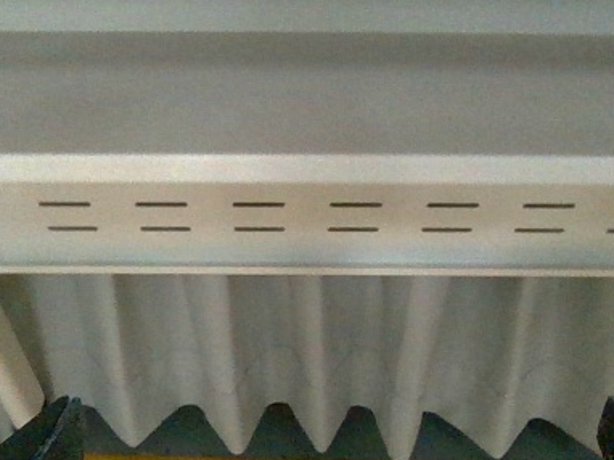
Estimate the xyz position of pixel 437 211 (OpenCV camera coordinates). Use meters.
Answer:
(0.110, -0.015, 0.548)

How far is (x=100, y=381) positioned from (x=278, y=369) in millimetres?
215

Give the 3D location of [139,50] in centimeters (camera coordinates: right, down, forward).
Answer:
(-14.0, -14.9, 53.5)

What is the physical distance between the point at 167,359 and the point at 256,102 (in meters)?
0.41

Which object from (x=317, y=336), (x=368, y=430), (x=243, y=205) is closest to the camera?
(x=243, y=205)

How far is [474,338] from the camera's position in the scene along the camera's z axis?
0.74m

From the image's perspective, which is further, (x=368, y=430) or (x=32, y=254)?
(x=368, y=430)

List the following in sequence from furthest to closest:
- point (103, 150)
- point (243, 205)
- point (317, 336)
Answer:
point (317, 336), point (243, 205), point (103, 150)

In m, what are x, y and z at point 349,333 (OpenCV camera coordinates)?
(0.047, 0.117, 0.720)

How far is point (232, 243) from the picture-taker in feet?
1.84

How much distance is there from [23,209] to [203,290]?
212 mm

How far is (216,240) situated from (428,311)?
0.767 ft

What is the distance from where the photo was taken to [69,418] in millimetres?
90

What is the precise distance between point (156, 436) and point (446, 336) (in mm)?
391

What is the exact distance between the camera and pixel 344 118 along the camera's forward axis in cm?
44.3

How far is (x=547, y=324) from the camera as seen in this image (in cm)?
72.2

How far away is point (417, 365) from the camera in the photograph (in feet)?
2.24

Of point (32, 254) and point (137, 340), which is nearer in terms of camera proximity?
point (32, 254)

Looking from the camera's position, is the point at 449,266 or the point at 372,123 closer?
the point at 372,123

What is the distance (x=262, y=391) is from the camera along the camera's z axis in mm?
770

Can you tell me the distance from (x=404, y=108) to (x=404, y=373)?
1.085ft

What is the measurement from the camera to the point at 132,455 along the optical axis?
782 millimetres

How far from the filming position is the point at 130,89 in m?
0.48
